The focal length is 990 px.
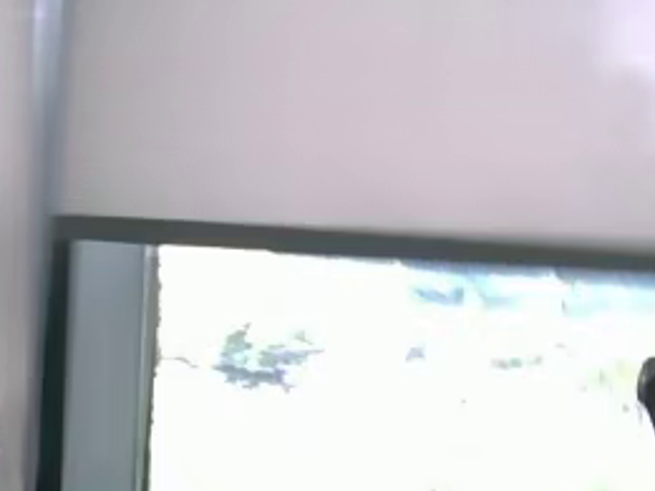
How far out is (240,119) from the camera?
103.5 centimetres

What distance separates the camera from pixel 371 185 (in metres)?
0.975

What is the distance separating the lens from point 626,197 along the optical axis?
2.846 feet

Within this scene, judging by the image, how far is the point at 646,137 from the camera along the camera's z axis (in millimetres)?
858

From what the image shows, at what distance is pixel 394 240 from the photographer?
0.963m

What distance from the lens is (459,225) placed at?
0.937 m

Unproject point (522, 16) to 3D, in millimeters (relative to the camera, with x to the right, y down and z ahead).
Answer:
(169, -200, 904)

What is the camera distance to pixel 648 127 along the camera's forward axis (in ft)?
2.811

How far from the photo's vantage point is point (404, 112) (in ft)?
3.133

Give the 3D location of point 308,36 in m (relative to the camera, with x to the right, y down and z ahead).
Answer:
(-0.021, -0.204, 0.996)

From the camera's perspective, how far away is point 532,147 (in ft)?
2.964

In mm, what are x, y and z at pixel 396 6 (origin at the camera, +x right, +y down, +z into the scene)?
(62, -222, 955)
